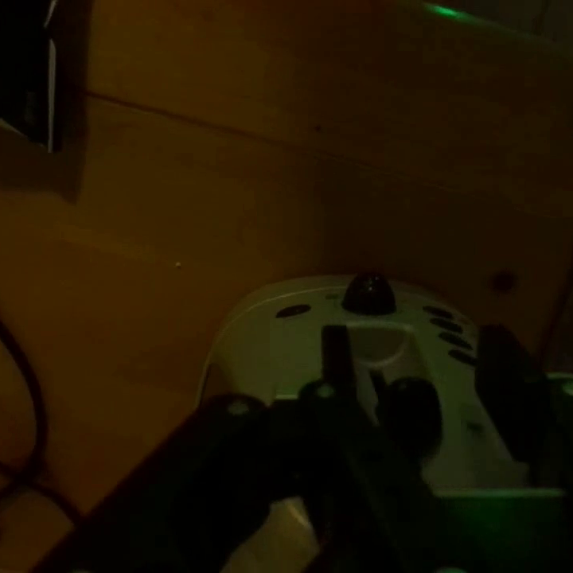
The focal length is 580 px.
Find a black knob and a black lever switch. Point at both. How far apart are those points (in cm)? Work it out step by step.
Black knob: pixel (368, 294), depth ≈ 28.2 cm
Black lever switch: pixel (411, 417), depth ≈ 20.3 cm
Offset in the image plane ≈ 4.3 cm
Depth offset = 28.2 - 20.3 = 7.9 cm
Distance = √(offset in the image plane² + depth offset²) = √(4.3² + 7.9²) = 9.0 cm
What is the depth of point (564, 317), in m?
0.354
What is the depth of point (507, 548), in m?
0.085
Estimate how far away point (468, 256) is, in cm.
34.4
